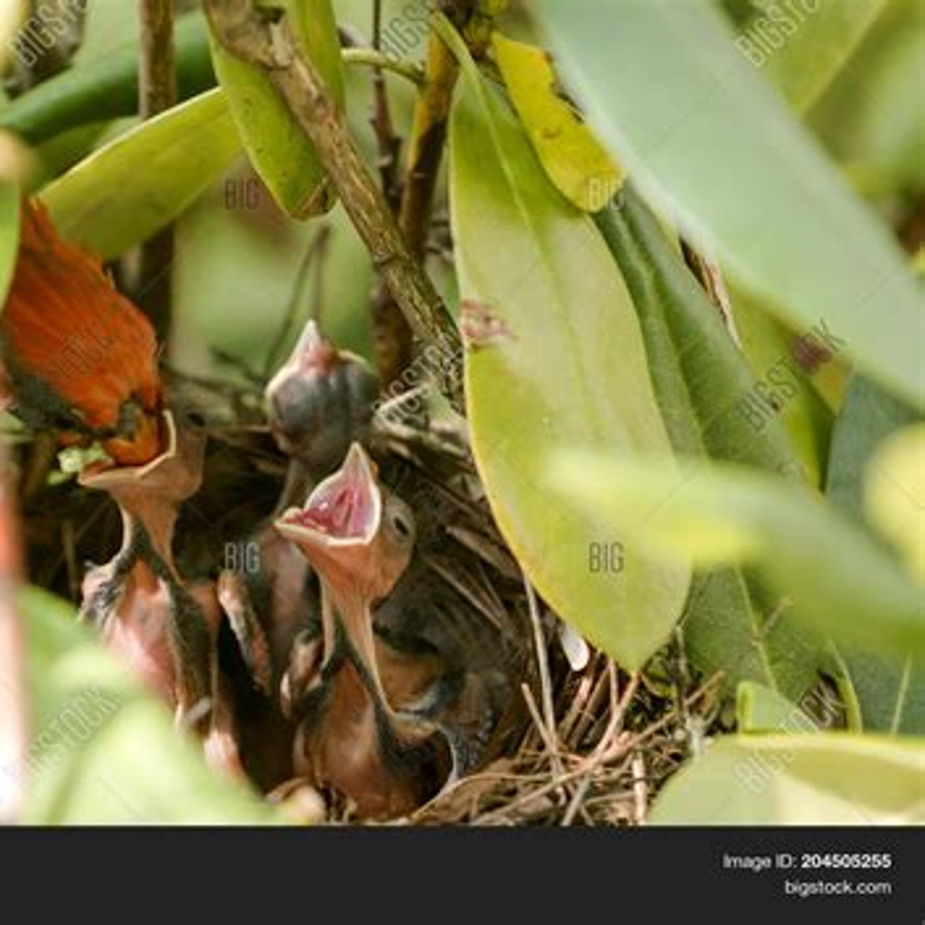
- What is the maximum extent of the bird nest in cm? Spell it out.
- twelve centimetres
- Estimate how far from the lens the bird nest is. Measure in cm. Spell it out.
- fifty-two centimetres
